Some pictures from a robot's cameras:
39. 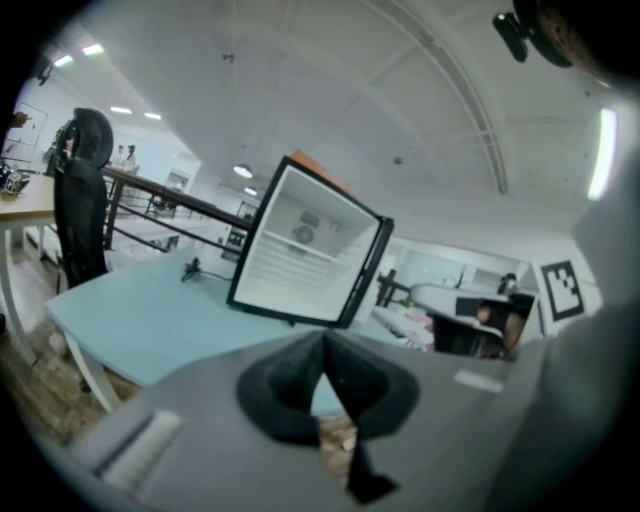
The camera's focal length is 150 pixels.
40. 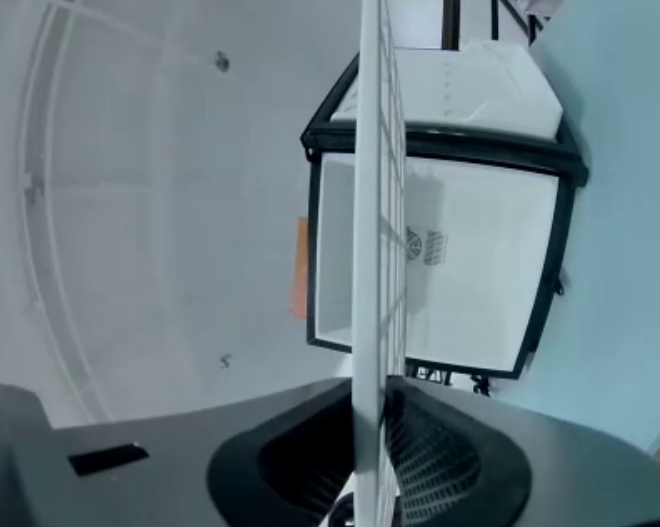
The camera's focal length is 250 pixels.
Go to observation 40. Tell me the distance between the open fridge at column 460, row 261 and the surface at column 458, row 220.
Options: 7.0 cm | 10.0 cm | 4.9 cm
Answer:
10.0 cm
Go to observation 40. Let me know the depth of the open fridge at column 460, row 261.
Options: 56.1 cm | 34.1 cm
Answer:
56.1 cm
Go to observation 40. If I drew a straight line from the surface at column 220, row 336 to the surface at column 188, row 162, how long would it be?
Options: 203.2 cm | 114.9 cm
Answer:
203.2 cm
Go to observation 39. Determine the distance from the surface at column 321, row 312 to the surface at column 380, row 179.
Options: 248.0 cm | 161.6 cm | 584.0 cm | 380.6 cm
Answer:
380.6 cm
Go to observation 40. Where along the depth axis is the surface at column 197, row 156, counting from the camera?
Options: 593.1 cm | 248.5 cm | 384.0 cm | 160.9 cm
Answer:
248.5 cm
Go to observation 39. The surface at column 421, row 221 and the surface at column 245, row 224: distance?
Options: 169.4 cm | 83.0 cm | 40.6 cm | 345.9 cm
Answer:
345.9 cm
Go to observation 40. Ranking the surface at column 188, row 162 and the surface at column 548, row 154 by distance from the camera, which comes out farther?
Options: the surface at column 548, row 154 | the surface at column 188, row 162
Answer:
the surface at column 188, row 162
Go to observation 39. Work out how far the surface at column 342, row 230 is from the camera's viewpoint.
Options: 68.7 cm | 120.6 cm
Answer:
68.7 cm
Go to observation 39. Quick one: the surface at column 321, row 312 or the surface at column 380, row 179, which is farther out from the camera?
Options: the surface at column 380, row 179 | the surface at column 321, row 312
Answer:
the surface at column 380, row 179
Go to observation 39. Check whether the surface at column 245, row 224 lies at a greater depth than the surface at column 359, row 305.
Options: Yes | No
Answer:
Yes
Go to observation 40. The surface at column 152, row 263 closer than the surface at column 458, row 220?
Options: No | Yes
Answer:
No
